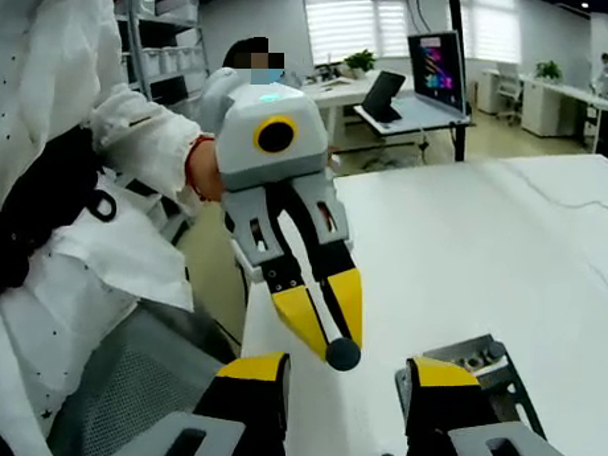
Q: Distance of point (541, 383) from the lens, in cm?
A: 19.2 cm
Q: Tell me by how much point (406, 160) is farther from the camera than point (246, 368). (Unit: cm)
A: 234.9 cm
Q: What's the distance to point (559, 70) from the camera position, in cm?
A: 198.6 cm
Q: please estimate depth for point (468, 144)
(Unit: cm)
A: 245.6 cm
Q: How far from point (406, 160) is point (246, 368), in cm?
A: 262.9 cm
